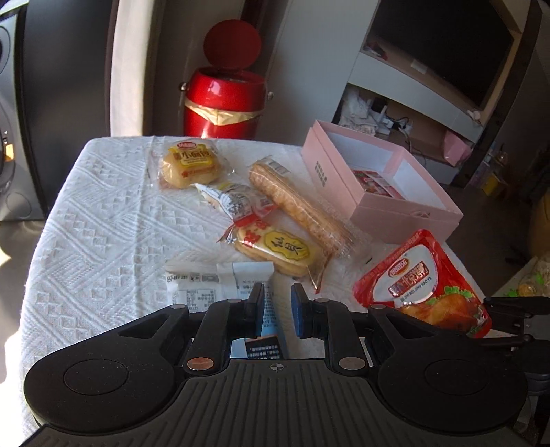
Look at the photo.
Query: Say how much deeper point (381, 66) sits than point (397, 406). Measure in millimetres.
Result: 1122 mm
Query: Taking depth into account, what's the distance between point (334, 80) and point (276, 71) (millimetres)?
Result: 319 mm
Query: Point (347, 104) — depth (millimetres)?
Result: 1423 mm
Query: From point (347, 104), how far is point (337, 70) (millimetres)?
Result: 322 mm
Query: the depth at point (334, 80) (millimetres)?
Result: 1169 mm
